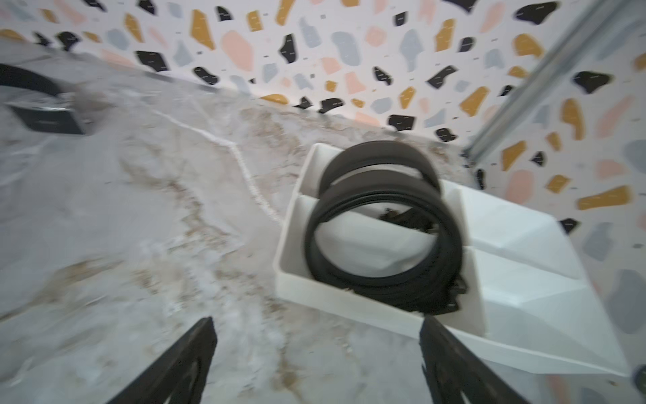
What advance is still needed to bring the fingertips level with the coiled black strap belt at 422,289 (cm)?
10.4 cm

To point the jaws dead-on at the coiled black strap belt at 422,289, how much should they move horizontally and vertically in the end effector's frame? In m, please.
Right 0.103 m, down 0.087 m

